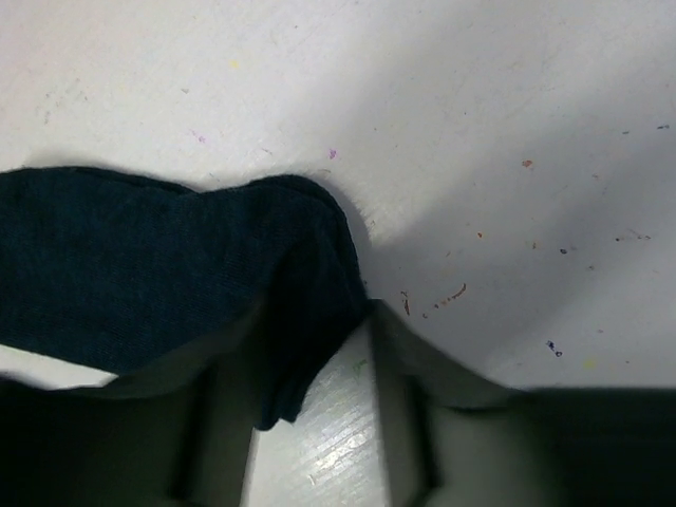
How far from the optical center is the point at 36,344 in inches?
7.19

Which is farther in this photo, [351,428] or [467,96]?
[351,428]

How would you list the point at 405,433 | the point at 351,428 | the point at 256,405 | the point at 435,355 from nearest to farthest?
the point at 405,433 → the point at 435,355 → the point at 256,405 → the point at 351,428

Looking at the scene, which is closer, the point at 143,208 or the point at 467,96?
the point at 467,96

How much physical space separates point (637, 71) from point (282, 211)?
0.396 ft

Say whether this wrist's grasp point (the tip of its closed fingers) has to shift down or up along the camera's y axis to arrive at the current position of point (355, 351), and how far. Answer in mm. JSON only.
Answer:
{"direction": "down", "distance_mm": 18}

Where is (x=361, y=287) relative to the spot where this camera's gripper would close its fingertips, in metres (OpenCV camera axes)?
(0.015, -0.006, 0.003)

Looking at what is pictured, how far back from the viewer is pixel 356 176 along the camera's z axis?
0.495 ft

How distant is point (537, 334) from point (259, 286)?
9.9 cm

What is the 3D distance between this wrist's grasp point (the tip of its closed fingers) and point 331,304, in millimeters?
4

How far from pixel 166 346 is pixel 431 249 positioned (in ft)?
0.370

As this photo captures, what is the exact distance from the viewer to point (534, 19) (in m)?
0.131

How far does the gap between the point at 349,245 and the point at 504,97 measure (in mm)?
72

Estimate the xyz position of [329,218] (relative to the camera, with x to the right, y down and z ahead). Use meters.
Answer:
(-0.003, -0.013, 0.146)

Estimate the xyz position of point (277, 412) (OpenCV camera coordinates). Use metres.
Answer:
(-0.023, 0.061, 0.161)

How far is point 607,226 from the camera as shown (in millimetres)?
132

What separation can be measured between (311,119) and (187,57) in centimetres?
5.8

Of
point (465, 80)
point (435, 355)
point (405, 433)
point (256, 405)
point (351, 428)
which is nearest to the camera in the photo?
point (405, 433)

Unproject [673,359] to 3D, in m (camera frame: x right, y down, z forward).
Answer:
(0.108, 0.033, 0.130)

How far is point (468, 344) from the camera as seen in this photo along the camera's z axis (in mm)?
146

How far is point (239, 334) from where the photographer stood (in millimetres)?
104

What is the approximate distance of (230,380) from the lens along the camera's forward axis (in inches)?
3.49

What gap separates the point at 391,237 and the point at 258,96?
2.91 inches

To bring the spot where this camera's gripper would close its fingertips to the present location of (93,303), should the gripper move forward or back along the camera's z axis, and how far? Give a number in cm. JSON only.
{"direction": "forward", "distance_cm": 2.4}

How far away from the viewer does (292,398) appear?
0.522 ft

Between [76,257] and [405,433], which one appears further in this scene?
[76,257]

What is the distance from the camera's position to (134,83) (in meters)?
0.171
